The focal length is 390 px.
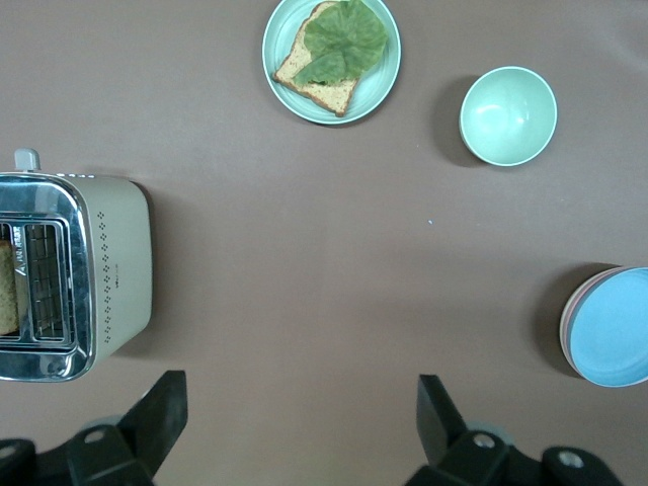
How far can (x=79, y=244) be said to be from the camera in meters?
0.453

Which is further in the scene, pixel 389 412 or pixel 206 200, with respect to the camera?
pixel 389 412

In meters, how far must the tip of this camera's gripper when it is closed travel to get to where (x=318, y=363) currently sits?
0.506

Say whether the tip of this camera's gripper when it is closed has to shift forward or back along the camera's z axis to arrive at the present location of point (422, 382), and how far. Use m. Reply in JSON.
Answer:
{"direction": "back", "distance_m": 0.020}

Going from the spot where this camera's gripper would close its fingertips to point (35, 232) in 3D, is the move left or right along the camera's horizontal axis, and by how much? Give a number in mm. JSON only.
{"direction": "left", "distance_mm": 331}

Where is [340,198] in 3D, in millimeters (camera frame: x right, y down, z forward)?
(21, -76, 617)

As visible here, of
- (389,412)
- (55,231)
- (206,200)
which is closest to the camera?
(55,231)

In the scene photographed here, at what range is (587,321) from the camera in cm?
61.6

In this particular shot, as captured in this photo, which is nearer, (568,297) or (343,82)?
(343,82)

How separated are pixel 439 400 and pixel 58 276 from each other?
0.502m

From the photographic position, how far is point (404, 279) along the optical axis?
0.634 metres

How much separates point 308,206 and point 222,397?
35.4 cm

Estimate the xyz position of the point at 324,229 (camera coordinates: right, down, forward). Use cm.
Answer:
(-0.4, -2.9, 62.3)

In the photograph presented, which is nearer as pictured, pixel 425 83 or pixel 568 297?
pixel 425 83

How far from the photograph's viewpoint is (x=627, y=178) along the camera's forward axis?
2.009ft

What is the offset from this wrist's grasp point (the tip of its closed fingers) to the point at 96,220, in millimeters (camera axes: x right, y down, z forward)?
(-269, -95, 307)

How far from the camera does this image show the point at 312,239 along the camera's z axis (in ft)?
2.051

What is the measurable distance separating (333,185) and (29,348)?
1.496ft

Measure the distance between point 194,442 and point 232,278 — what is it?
299mm

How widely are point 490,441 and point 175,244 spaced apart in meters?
0.599

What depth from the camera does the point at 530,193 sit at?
2.020ft

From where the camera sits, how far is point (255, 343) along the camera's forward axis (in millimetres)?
648

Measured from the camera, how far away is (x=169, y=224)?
2.042 feet

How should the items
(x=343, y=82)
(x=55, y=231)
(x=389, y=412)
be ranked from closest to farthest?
(x=55, y=231) < (x=343, y=82) < (x=389, y=412)

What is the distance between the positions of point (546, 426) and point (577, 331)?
184 mm

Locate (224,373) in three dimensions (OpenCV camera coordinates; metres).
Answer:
(-0.172, 0.211, 0.656)

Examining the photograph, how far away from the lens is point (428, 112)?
1.967 feet
